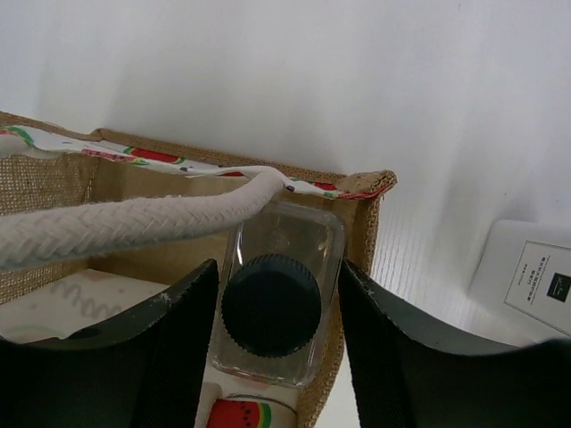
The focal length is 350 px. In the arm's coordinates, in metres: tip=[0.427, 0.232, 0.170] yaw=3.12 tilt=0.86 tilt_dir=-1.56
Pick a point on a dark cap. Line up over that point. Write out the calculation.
Dark cap: pixel (272, 296)
Where the gripper would land: (276, 264)
Error right in the picture ≈ 0.001 m
Error up in the picture ≈ -0.006 m
Picture right, in the arm's axes = (cos(yaw), sin(yaw)) = (cos(3.12), sin(3.12)) = (-1.000, 0.022)
Picture up, in the arm's axes = (-sin(yaw), cos(yaw)) = (-0.022, -1.000)
Move = error right * picture right + error up * picture up = 0.001 * (-1.000, 0.022) + (-0.006) * (-0.022, -1.000) = (-0.001, 0.006) m
Goal = tip + move = (0.427, 0.232) + (-0.001, 0.006) = (0.426, 0.238) m
Length of the move = sqrt((-0.001)^2 + 0.006^2) = 0.006 m
Lined up before moving (within 0.02 m)? 0.006 < 0.02, so yes
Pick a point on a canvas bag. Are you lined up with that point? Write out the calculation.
Canvas bag: pixel (68, 180)
Where the gripper would land: (276, 264)
Error right in the picture ≈ -0.146 m
Error up in the picture ≈ 0.043 m
Picture right, in the arm's axes = (cos(yaw), sin(yaw)) = (cos(3.12), sin(3.12)) = (-1.000, 0.022)
Picture up, in the arm's axes = (-sin(yaw), cos(yaw)) = (-0.022, -1.000)
Move = error right * picture right + error up * picture up = -0.146 * (-1.000, 0.022) + 0.043 * (-0.022, -1.000) = (0.145, -0.046) m
Goal = tip + move = (0.427, 0.232) + (0.145, -0.046) = (0.572, 0.186) m
Length of the move = sqrt(0.145^2 + (-0.046)^2) = 0.152 m
Lined up (within 0.02 m)? 0.152 >= 0.02, so no
